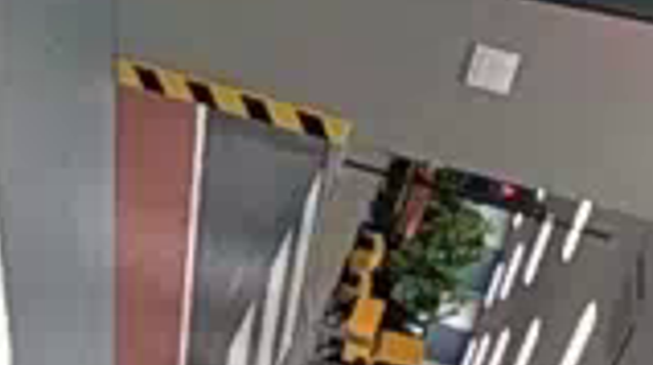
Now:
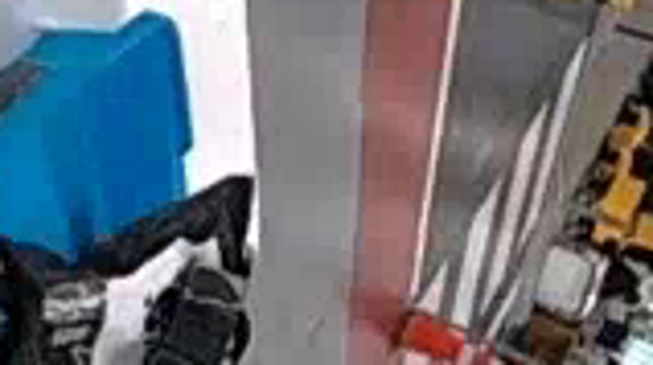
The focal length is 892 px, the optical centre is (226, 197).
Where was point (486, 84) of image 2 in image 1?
[233, 215]
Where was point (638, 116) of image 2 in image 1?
[373, 242]
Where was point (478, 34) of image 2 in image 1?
[221, 170]
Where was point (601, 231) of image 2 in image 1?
[350, 350]
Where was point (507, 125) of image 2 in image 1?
[255, 254]
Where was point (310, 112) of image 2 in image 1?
[64, 249]
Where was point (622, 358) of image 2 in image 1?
out of view
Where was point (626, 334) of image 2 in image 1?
out of view
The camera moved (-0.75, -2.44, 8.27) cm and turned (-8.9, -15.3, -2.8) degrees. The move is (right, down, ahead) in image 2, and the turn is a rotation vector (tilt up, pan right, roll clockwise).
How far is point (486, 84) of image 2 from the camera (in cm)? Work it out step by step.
In image 1: (233, 215)
Lens distortion: small
With the camera's turn undone = (233, 215) rotated by (8.9, 15.3, 2.8) degrees = (482, 79)
Shift in y = 79 − 84 = -5 px, too small to triangulate
Depth by eye ≈ 471.6 cm
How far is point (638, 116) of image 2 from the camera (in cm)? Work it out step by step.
In image 1: (373, 242)
Lens distortion: small
With the camera's turn undone = (373, 242) rotated by (8.9, 15.3, 2.8) degrees = (638, 114)
Shift in y = 114 − 116 = -2 px, too small to triangulate
Depth by eye ≈ 974.3 cm
